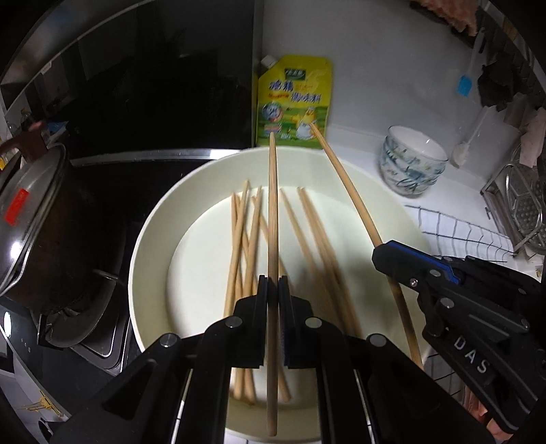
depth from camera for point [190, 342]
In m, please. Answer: 0.071 m.
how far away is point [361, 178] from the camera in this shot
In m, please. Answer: 0.233 m.
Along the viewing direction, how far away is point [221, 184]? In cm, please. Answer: 24.3 cm.
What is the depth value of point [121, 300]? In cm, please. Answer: 18.7 cm.
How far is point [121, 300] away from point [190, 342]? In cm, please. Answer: 18.9 cm.
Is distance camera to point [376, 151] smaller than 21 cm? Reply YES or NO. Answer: NO.
